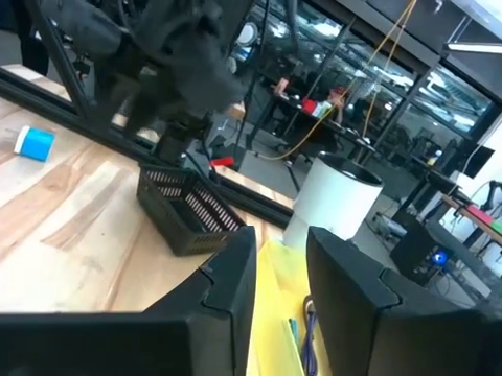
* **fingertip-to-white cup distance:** 14.7 in
